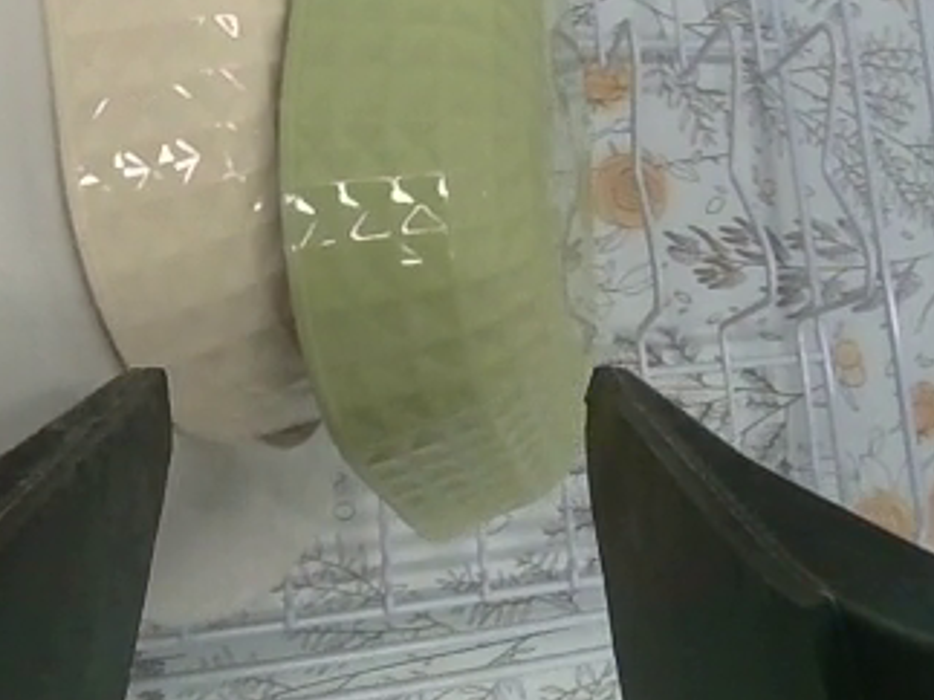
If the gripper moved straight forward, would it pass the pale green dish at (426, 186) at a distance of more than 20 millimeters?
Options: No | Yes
No

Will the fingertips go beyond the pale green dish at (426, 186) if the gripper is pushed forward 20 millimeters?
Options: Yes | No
No

